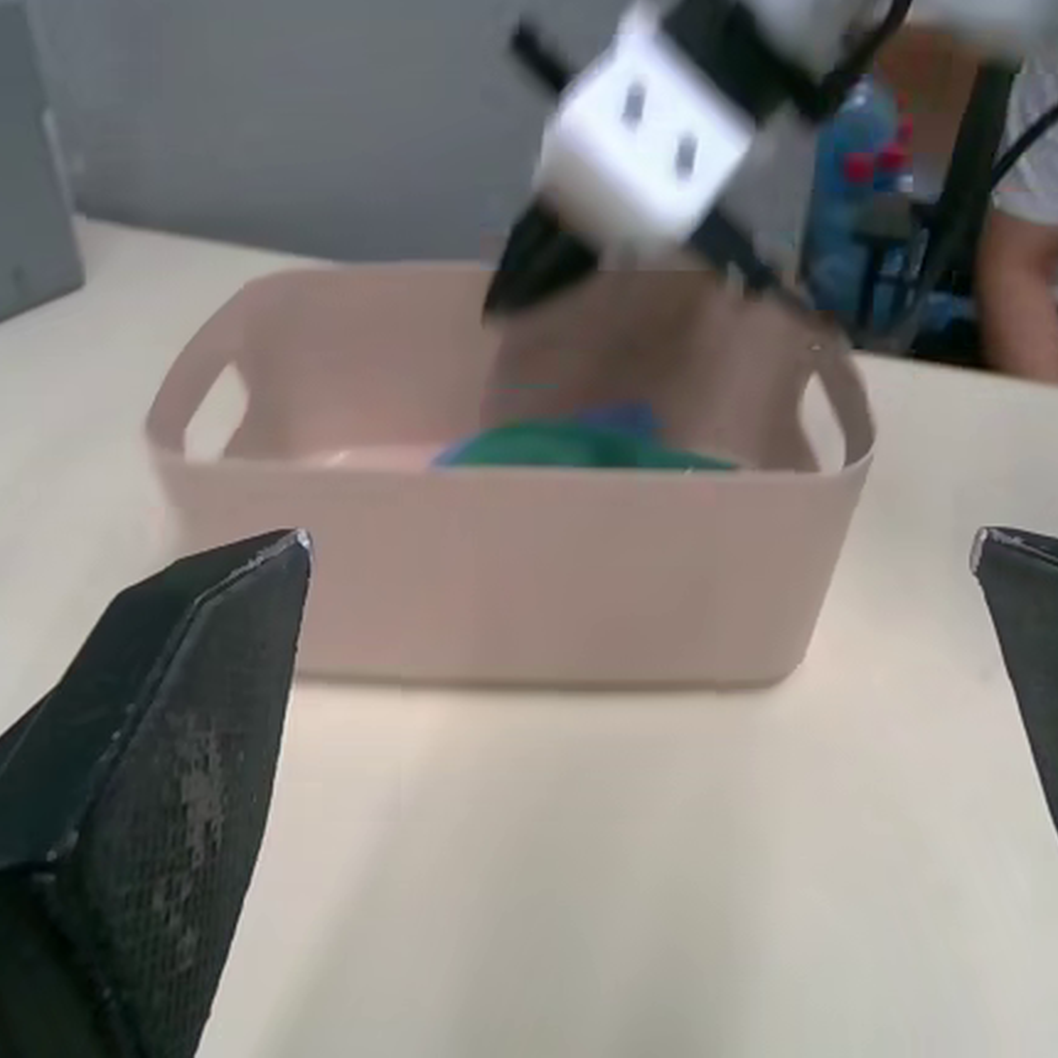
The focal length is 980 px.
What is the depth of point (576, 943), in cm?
26.5
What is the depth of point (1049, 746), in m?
0.09
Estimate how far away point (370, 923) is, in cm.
27.0
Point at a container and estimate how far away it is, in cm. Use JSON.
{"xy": [724, 596], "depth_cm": 31.2}
